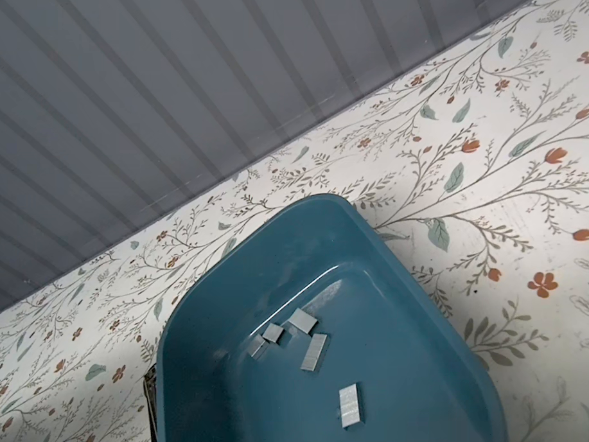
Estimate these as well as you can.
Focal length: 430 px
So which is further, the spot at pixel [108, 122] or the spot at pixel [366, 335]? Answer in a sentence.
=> When the spot at pixel [108, 122] and the spot at pixel [366, 335] are compared by camera distance, the farther is the spot at pixel [108, 122].
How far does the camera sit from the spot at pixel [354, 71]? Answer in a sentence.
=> The image puts the spot at pixel [354, 71] at a depth of 547 millimetres.
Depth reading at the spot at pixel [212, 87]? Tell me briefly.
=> The depth of the spot at pixel [212, 87] is 572 millimetres.
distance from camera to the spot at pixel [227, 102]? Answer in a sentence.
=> Measured from the camera, the spot at pixel [227, 102] is 584 millimetres away.
